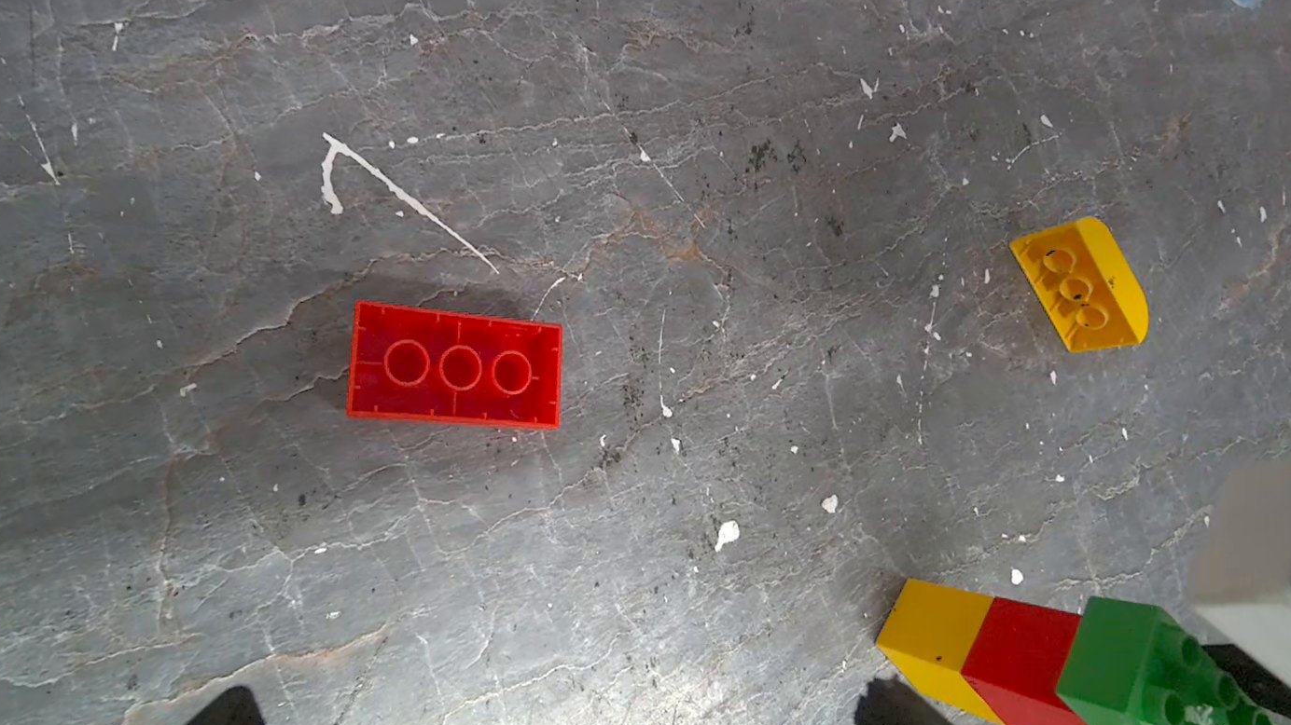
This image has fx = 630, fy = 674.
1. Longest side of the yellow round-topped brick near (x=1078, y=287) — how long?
2.5 inches
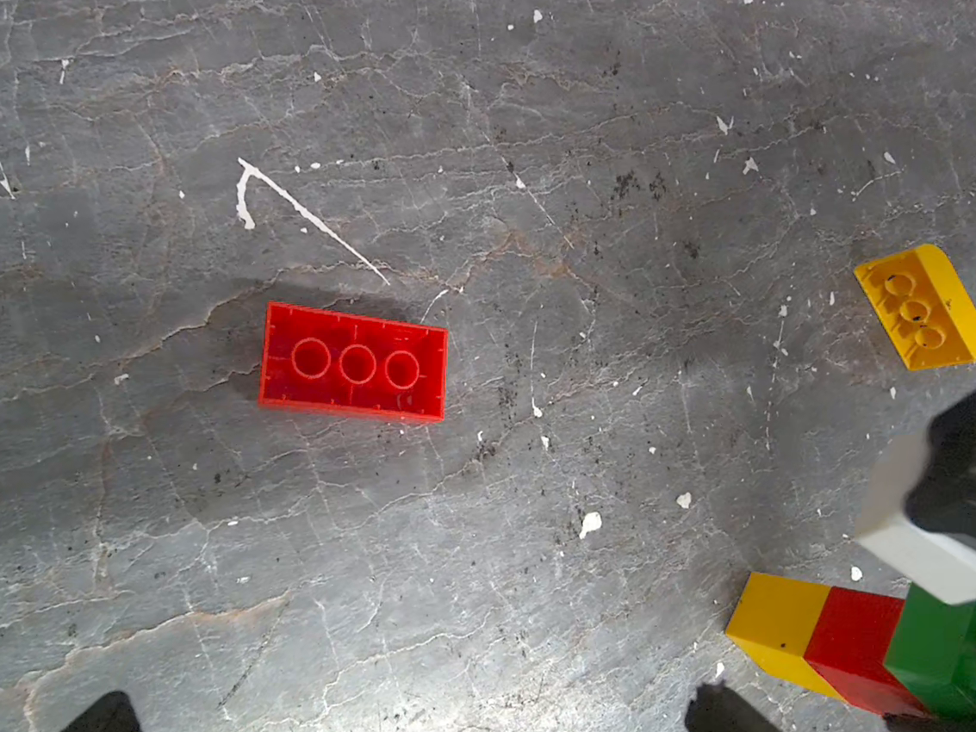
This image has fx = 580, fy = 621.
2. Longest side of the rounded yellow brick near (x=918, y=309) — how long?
2.6 inches
